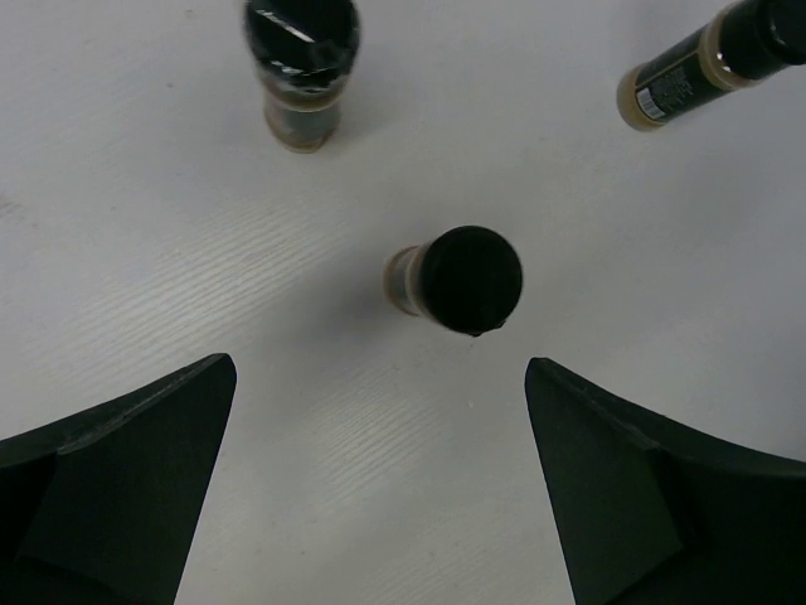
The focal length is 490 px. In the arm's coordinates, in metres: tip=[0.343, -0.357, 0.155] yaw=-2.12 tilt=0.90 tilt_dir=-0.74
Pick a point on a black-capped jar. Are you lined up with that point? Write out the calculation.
Black-capped jar: at (304, 40)
Going straight down, the gripper lands at: (336, 339)
Error right in the image ≈ -0.022 m
Error up in the image ≈ 0.107 m
Image right, in the arm's axes = (cos(yaw), sin(yaw)) = (cos(-2.12), sin(-2.12)) = (-0.522, -0.853)
Image up, in the arm's axes = (-sin(yaw), cos(yaw)) = (0.853, -0.522)
Move = error right · image right + error up · image up = -0.022 · (-0.522, -0.853) + 0.107 · (0.853, -0.522) = (0.103, -0.037) m
New position = tip + move = (0.343, -0.357) + (0.103, -0.037) = (0.446, -0.394) m
Length of the move = √(0.103² + (-0.037)²) = 0.109 m
Lined up (within 0.02 m)? 0.109 ≥ 0.02, so no
